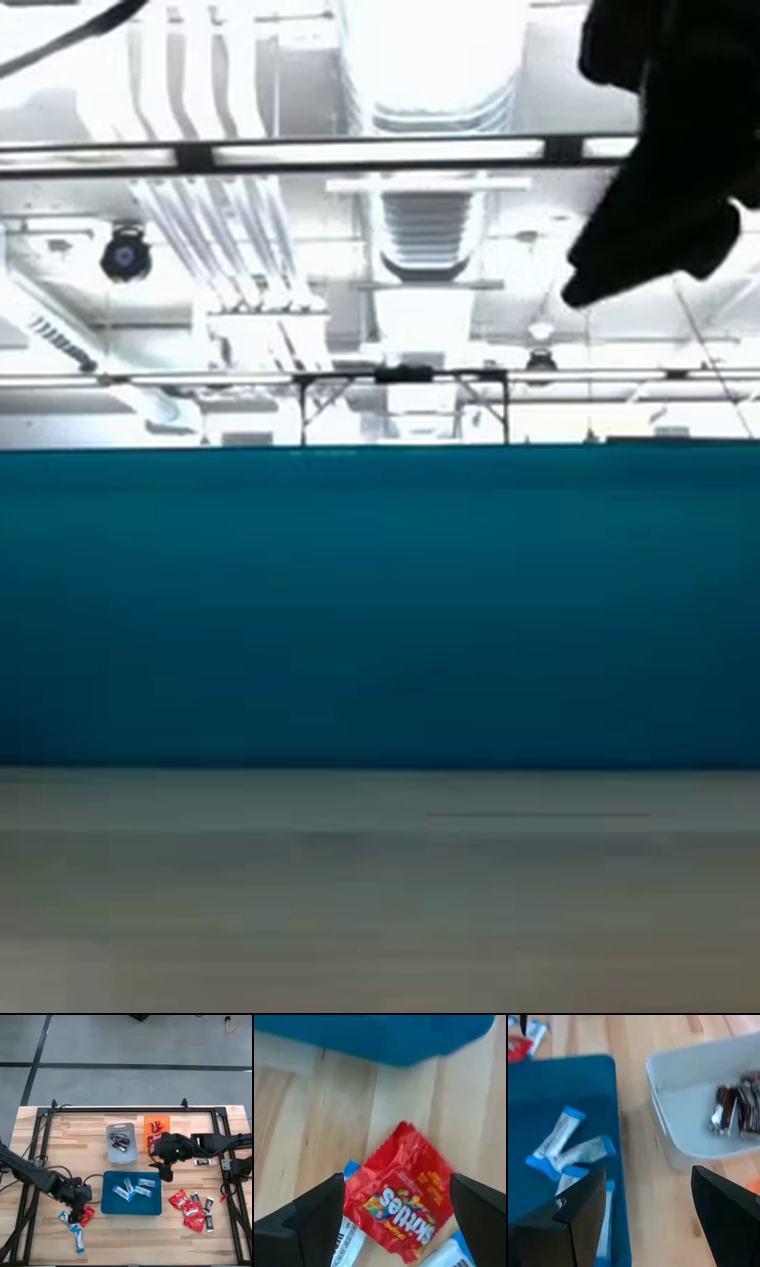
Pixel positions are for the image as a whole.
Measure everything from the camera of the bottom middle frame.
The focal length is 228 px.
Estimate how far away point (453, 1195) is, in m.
0.10
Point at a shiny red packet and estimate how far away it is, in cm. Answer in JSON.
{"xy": [401, 1193], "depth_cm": 14.5}
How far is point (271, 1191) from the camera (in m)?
0.14
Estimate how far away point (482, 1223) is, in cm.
7.8
